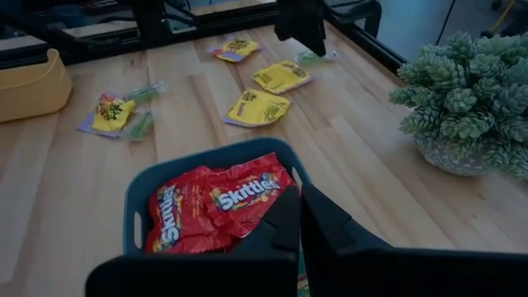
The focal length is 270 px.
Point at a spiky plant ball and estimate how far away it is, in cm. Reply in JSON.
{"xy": [464, 93], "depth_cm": 21.7}
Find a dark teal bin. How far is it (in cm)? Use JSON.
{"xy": [235, 153], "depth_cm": 26.7}
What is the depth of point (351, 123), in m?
0.366
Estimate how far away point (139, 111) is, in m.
0.402
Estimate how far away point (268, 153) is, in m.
0.272
